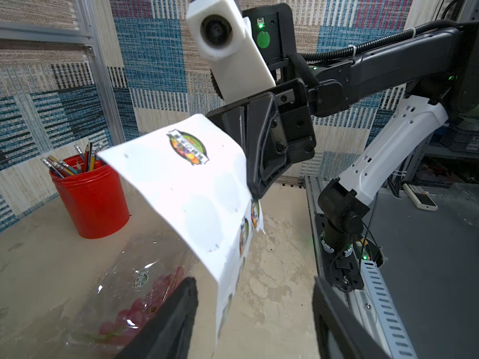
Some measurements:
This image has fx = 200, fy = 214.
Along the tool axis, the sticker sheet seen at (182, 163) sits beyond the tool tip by 1.2 cm.
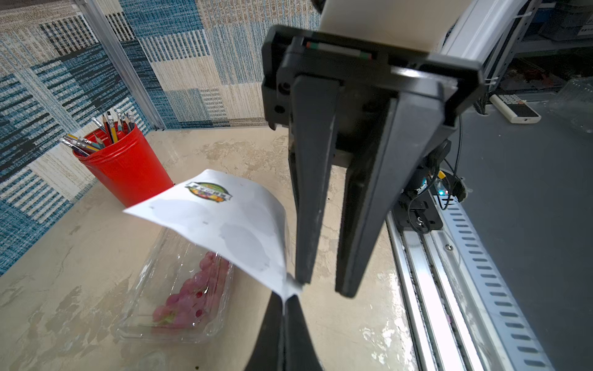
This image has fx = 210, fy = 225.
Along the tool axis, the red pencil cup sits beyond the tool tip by 29.5 cm.
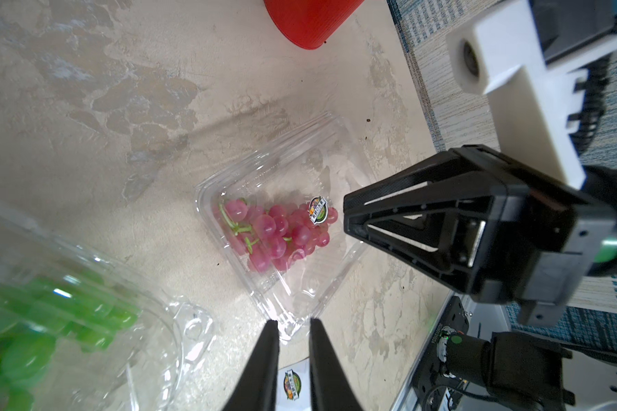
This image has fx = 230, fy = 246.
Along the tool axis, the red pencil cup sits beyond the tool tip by 27.5 cm.
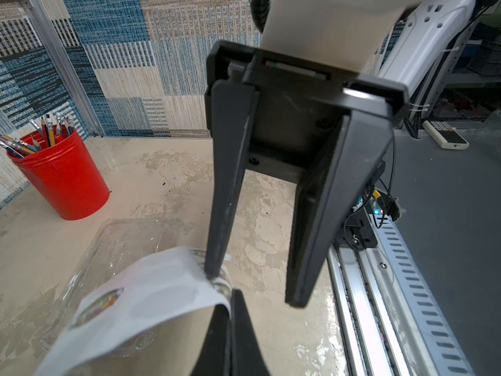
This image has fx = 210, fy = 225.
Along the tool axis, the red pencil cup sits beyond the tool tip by 28.7 cm.
